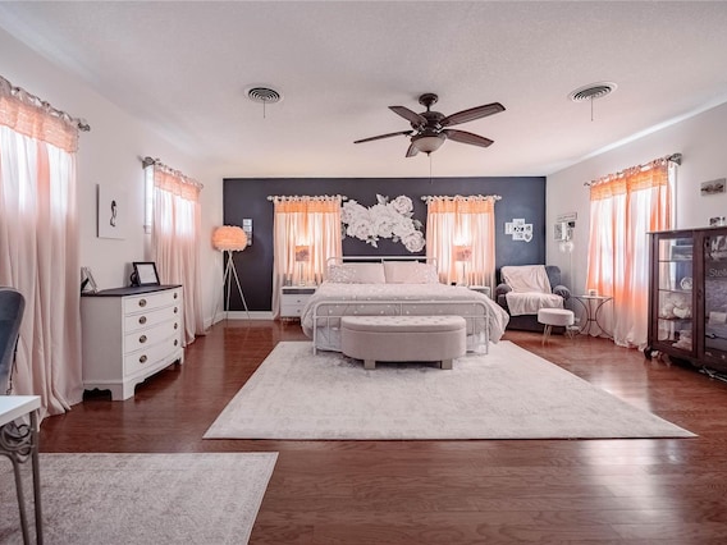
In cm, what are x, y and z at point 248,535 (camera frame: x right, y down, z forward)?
(-45, 103, 140)

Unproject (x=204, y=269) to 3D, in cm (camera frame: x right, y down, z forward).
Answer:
(-248, -5, 547)

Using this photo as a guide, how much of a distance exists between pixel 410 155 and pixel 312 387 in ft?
7.92

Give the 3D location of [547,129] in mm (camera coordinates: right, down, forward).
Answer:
(2004, -1569, 4080)

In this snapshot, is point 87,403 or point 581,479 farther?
point 87,403

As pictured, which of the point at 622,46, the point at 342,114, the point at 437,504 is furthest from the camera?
the point at 342,114

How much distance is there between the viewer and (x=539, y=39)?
2.40 meters

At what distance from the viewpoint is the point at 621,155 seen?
190 inches

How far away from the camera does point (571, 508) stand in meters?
1.62

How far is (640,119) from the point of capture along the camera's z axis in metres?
3.89

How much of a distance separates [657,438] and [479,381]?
1.20 m

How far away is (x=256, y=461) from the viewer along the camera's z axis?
75.0 inches

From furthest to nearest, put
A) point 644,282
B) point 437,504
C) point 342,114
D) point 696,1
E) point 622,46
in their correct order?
1. point 644,282
2. point 342,114
3. point 622,46
4. point 696,1
5. point 437,504

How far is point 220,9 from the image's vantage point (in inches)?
79.5

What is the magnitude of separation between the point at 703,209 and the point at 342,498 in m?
4.40

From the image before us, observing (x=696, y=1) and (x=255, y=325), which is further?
(x=255, y=325)

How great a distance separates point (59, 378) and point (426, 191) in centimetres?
552

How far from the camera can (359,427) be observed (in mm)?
2299

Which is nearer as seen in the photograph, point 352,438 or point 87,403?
point 352,438

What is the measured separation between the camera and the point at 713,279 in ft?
11.3

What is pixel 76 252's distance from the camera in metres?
2.65

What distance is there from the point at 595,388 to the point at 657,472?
48.5 inches

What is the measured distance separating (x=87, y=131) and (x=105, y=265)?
1.13 metres
